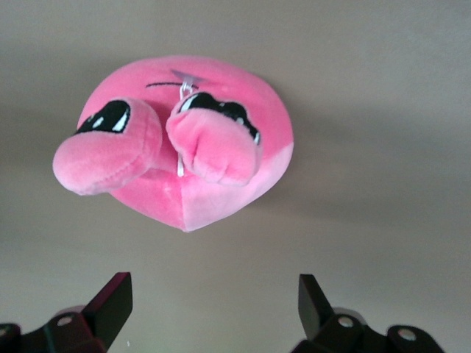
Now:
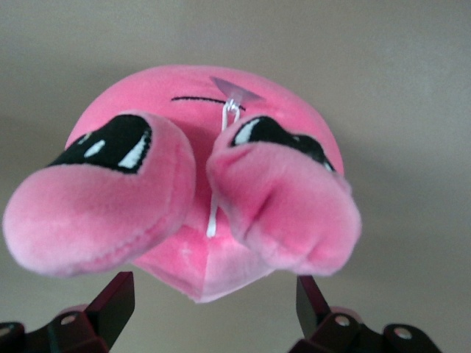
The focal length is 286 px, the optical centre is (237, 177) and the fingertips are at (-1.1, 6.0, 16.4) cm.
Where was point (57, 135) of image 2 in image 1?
[67, 122]
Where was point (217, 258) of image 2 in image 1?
[188, 191]
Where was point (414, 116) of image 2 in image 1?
[356, 77]
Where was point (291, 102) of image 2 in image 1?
[235, 78]
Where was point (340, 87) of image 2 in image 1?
[290, 60]
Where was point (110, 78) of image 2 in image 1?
[104, 71]
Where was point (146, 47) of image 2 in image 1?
[128, 42]
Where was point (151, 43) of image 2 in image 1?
[132, 38]
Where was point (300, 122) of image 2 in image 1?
[241, 92]
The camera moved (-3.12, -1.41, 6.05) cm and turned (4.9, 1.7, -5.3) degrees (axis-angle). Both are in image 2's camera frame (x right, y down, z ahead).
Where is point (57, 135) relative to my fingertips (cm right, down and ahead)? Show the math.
Same point in image 1: (67, 122)
Lens distortion: small
With the camera's turn undone = (67, 122) rotated by (-4.9, -1.7, 5.3) degrees = (63, 130)
Parallax in x = 63 - 57 = 6 px, too small to triangulate
Depth by eye ≈ 26.5 cm
Right of the camera ≈ -16.9 cm
Down from the camera ≈ -3.9 cm
From the fingertips = (right, down, depth) - fingertips = (-16.9, -3.9, 26.5) - (-1.1, 6.0, 16.4) = (-15.8, -9.9, 10.1) cm
Between the fingers? no
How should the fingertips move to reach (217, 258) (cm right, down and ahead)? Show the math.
Same point in image 1: (188, 191)
Lens distortion: small
With the camera's turn undone = (188, 191) rotated by (-4.9, -1.7, 5.3) degrees = (177, 211)
Parallax in y = 211 - 258 = -47 px
Pixels from centre = 211 - 177 = 34 px
Depth = (focal length * move down - pixels from centre * move ahead) / parallax = (286 * (-1.41) - 34 * 6.05) / (-47) = (-403.26 - 205.7) / (-47) = -608.96 / (-47) = 13.0 cm
Right of the camera = (x - centre x) * depth / focal length = (217 - 237) * 13.0 / 286 = -0.9 cm
Down from the camera = (y - centre y) * depth / focal length = (258 - 177) * 13.0 / 286 = 3.7 cm
From the fingertips = (right, down, depth) - fingertips = (-0.9, 3.7, 13.0) - (-1.1, 6.0, 16.4) = (0.2, -2.3, -3.4) cm
Between the fingers? no
